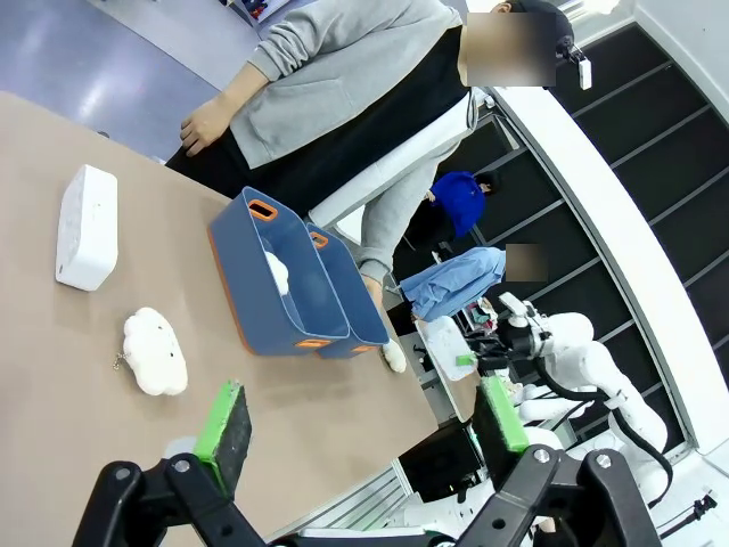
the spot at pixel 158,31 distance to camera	2.7 meters.
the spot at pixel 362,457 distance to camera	0.7 meters.
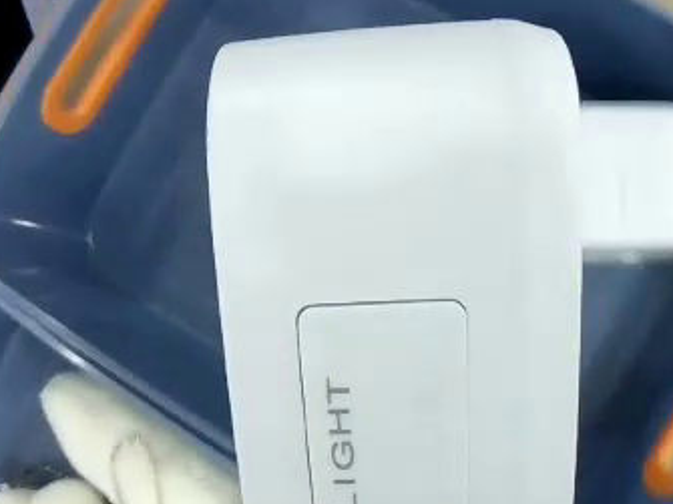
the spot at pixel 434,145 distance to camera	0.1 meters.
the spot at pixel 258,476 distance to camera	0.1 meters.
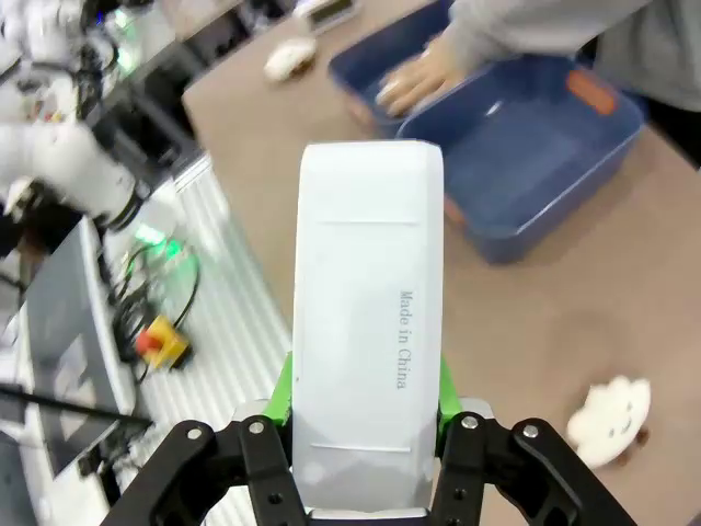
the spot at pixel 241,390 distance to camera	0.7 meters.
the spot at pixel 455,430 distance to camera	0.1 meters.
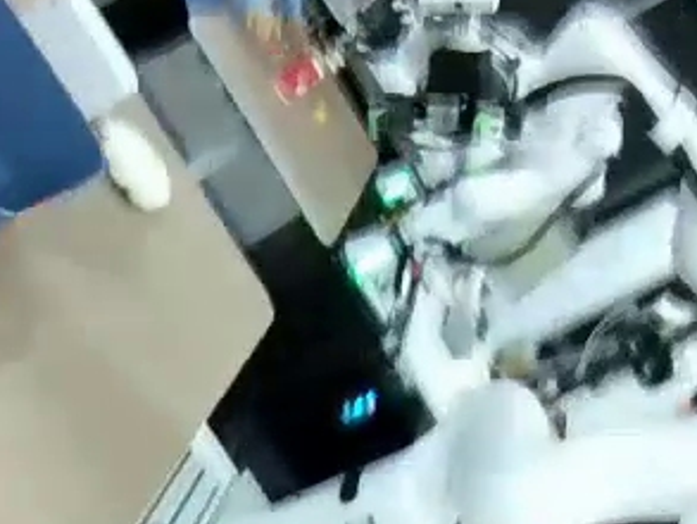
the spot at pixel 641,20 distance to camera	3.5 meters.
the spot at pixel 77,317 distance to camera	0.7 meters.
